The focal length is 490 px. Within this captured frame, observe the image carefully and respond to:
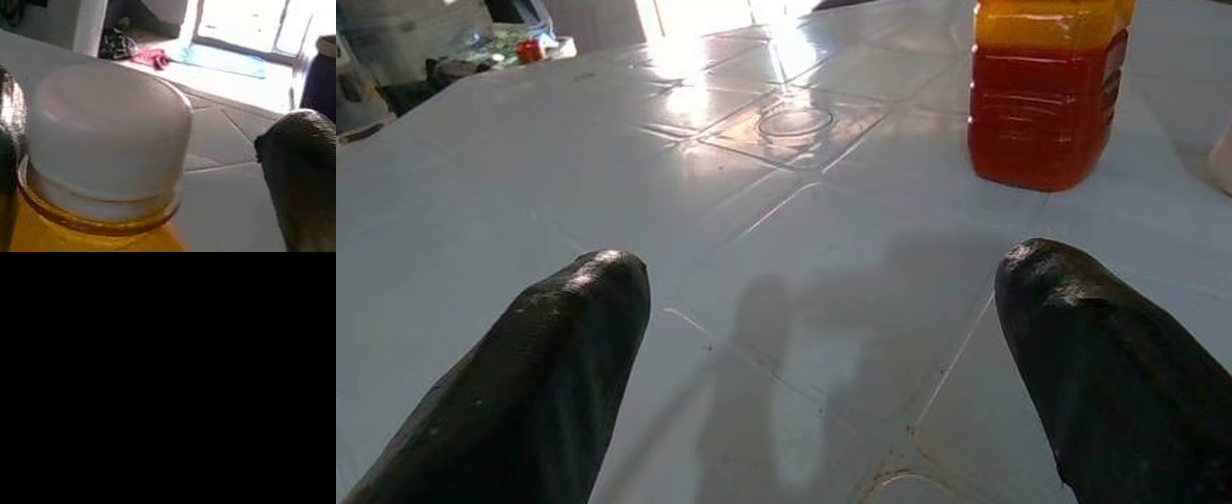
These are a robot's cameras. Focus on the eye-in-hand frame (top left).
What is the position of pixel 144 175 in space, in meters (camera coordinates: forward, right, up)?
(0.077, -0.004, -0.008)

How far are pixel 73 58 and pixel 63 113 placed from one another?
56.7 centimetres

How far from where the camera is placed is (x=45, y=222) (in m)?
0.080

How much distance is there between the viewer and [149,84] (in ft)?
0.285

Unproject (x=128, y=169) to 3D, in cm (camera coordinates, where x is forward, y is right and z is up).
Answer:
(7.6, -0.6, -0.7)

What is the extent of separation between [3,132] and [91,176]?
0.015m

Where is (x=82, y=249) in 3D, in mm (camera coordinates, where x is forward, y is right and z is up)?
(82, -14, -21)

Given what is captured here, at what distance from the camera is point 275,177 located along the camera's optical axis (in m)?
0.099

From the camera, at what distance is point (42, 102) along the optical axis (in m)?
0.079

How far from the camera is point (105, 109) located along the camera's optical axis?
0.252ft

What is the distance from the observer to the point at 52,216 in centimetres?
7.9

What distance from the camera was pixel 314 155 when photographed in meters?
0.085

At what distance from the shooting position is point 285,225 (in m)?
0.099

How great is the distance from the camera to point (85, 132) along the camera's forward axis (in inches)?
2.89
